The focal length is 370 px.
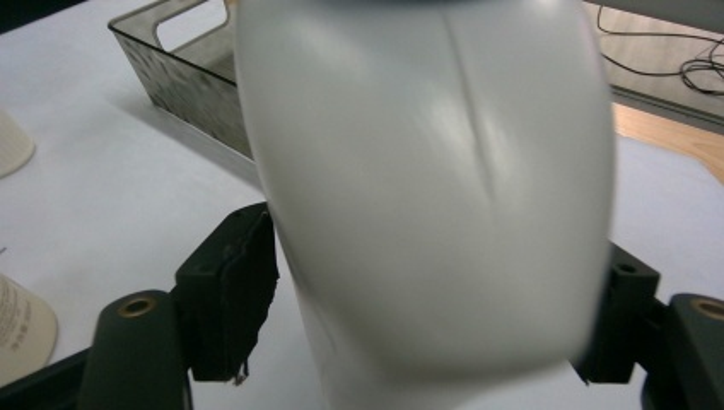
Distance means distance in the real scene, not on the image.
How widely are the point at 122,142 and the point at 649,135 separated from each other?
1.611 ft

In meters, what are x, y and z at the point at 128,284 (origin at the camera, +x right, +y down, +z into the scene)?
(-0.151, 0.052, 0.240)

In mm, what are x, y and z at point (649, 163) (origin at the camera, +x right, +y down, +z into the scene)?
(241, -35, 308)

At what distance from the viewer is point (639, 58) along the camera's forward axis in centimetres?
156.2

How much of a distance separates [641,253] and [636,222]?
0.028 meters

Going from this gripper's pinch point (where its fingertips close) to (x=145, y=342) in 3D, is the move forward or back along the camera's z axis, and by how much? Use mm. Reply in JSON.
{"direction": "back", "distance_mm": 56}

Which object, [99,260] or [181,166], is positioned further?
[181,166]

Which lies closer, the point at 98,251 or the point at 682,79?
the point at 98,251

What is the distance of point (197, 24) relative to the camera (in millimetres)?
455

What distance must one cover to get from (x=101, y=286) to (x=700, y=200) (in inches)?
17.05

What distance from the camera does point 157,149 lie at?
317mm

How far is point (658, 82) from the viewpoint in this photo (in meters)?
1.459

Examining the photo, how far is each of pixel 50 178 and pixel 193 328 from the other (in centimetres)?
31.9

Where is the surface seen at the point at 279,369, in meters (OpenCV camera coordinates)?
(-0.046, 0.093, 0.208)

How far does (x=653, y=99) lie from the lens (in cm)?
139.1

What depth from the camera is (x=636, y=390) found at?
0.657 feet

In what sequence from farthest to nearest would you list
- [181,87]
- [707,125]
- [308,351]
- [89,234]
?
[707,125] → [181,87] → [89,234] → [308,351]

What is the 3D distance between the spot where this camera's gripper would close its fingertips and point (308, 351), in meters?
0.134

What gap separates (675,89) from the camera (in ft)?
4.699

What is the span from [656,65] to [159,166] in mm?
1935

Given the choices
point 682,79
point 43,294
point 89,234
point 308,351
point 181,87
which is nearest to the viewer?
point 308,351

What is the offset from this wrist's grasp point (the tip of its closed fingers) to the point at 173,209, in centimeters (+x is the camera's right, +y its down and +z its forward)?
(-15.0, -0.3, 16.5)

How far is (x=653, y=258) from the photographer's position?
25.0cm

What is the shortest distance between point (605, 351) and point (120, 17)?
384 millimetres

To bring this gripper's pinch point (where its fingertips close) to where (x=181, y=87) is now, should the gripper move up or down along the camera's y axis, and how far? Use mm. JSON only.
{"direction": "up", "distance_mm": 99}

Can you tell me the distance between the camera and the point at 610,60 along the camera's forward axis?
1556 millimetres

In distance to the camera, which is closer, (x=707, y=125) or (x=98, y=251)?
(x=98, y=251)
